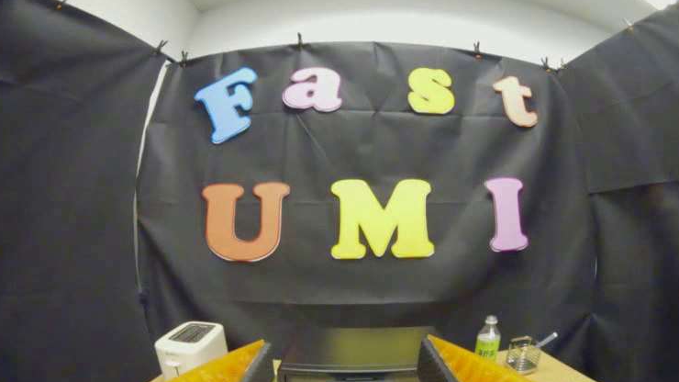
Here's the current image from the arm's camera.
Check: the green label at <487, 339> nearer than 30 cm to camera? nope
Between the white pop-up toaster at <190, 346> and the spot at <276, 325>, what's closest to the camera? the white pop-up toaster at <190, 346>
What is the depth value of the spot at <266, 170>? around 104.9 cm
